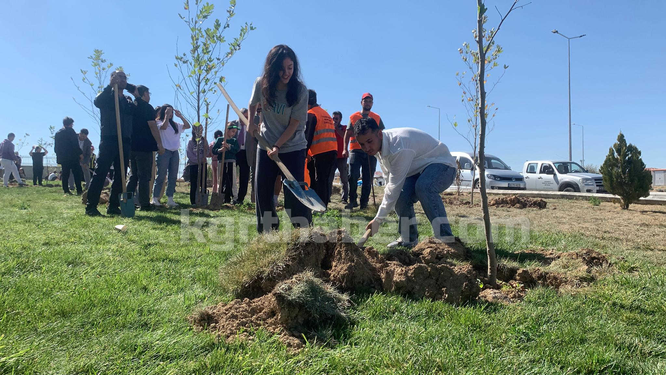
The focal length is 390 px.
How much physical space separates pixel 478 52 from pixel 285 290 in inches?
81.5

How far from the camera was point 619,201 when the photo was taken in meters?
9.34

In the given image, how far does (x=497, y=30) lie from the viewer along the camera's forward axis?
278cm

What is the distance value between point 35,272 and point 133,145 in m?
4.17

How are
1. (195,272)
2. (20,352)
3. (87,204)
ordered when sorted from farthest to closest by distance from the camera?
1. (87,204)
2. (195,272)
3. (20,352)

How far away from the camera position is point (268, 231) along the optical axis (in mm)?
2959

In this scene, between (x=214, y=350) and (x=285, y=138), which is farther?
(x=285, y=138)

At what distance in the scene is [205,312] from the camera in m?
2.10

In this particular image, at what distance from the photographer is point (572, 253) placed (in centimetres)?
352

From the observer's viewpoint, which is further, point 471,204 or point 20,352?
point 471,204

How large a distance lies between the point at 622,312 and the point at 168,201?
723 cm

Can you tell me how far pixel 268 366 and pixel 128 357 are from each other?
23.5 inches

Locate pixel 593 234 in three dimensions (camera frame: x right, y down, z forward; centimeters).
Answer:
(346, 63, 514)

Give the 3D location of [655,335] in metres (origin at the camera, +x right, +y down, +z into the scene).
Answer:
(1.68, 0.77, 2.01)

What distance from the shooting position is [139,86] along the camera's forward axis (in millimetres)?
6645

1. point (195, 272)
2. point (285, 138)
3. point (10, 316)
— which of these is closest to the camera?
point (10, 316)

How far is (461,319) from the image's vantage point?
216 centimetres

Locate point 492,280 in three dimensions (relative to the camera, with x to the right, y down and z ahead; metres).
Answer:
(1.19, 0.70, 2.88)

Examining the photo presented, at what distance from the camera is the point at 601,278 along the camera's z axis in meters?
2.92

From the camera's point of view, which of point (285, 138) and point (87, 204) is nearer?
point (285, 138)

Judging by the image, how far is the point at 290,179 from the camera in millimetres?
3492

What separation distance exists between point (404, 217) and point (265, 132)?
5.77ft

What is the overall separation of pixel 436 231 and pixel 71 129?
10.1 m
